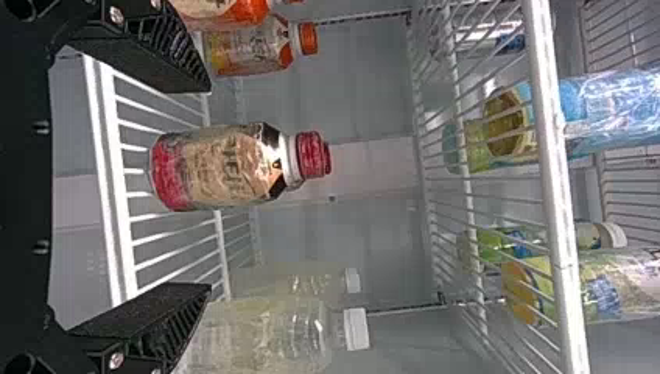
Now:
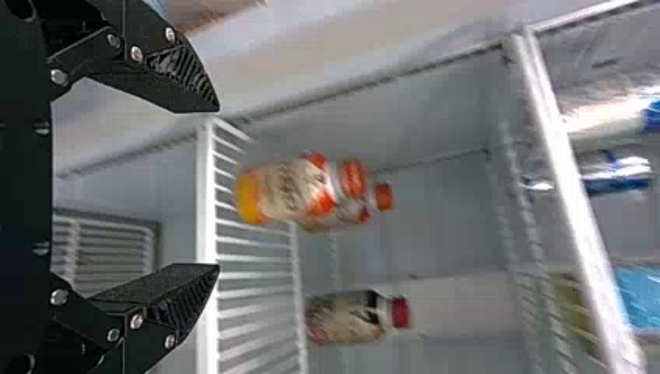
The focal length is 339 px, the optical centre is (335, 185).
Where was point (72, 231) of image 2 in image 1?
out of view
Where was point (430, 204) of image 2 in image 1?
[346, 69]
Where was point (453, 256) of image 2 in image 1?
[365, 122]
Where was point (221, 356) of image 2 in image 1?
[128, 169]
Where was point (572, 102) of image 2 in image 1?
out of view
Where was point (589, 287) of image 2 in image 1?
[538, 66]
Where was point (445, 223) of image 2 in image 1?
[360, 89]
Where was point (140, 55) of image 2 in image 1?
moved
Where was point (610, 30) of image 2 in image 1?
out of view
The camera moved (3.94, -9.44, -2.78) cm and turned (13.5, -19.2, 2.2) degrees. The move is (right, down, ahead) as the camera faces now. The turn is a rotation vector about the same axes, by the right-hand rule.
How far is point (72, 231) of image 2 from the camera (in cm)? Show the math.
Match in image 1: out of view, so can't triangulate
Depth: about 60.8 cm
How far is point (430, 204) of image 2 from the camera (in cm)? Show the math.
Match in image 1: (346, 69)
Lens distortion: small
Without the rotation = (346, 69) rotated by (-13.5, 19.2, -2.2) degrees = (459, 146)
Disparity in y = 146 - 204 = -58 px
Pixels from centre = 146 - 185 = -39 px
Depth = (focal length * move down - pixels from centre * move ahead) / disparity = (339 * (-9.44) - (-39) * (-2.78)) / (-58) = (-3200.16 - 108.42) / (-58) = -3308.58 / (-58) = 57.0 cm
